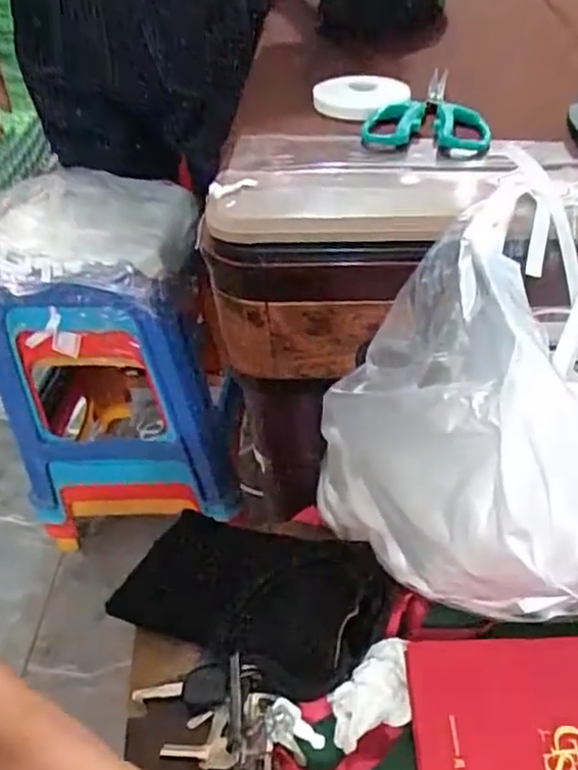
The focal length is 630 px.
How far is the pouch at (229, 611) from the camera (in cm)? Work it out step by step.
Opposite edges: (152, 544), (371, 645)
Actual size across the view ≈ 18.6 cm
Size in the image = √((371 − 152)² + (645 − 544)²) = 241 px
Depth = focal length × actual size / size in the image = 630 × 18.6 / 241 = 48.6 cm
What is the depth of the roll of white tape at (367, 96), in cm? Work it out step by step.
Opposite edges: (311, 98), (410, 98)
Actual size across the view ≈ 8.3 cm
Size in the image = 410 − 311 = 99 px
Depth = focal length × actual size / size in the image = 630 × 8.3 / 99 = 52.8 cm
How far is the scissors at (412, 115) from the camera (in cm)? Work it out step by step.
Opposite edges: (361, 125), (491, 141)
Actual size across the view ≈ 10.6 cm
Size in the image = √((491 − 361)² + (141 − 125)²) = 131 px
Depth = focal length × actual size / size in the image = 630 × 10.6 / 131 = 51.0 cm
